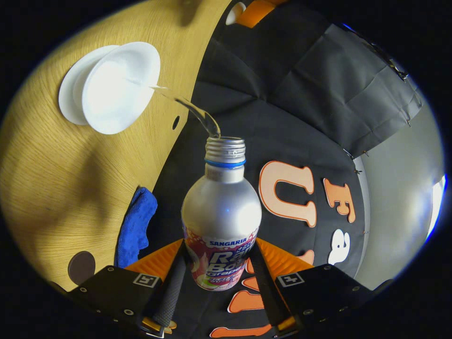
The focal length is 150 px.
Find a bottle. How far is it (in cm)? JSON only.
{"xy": [221, 212], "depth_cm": 8.7}
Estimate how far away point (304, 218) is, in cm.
47.1
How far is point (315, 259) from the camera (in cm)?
39.6
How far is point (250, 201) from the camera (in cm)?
9.4
